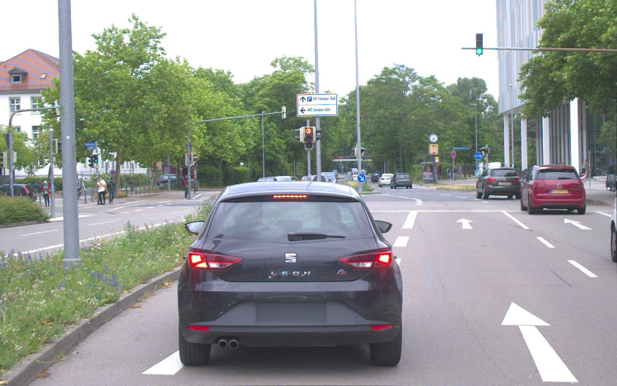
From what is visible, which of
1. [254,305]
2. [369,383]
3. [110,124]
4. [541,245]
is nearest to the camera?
[254,305]

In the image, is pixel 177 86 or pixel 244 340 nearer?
pixel 244 340

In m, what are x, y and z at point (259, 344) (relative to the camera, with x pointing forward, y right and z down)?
(7.49, -0.32, 1.05)

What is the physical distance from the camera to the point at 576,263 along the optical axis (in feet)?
61.2

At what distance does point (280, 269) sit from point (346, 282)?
18.2 inches

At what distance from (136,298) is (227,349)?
5.19 metres

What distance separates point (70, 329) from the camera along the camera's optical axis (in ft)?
31.9

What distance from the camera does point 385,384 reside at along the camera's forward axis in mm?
8085

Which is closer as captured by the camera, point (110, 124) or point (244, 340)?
point (244, 340)

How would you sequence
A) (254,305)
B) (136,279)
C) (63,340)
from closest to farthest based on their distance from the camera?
(254,305)
(63,340)
(136,279)

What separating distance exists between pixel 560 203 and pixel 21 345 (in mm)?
28167

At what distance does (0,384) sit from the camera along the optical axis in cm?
714

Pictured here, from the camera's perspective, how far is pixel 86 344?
976 cm

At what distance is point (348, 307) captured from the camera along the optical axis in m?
7.55

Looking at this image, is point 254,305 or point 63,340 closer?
point 254,305

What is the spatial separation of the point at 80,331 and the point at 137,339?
1084 mm

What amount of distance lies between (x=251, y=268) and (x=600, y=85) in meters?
41.7

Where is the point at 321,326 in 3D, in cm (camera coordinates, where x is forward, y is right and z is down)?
(760, 10, 94)

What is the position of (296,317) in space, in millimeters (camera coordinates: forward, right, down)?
(7611, -70, 884)

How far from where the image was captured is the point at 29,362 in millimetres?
7945

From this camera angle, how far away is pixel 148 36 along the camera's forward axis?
79079mm

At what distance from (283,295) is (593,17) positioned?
40753mm

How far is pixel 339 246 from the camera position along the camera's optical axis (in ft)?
25.1
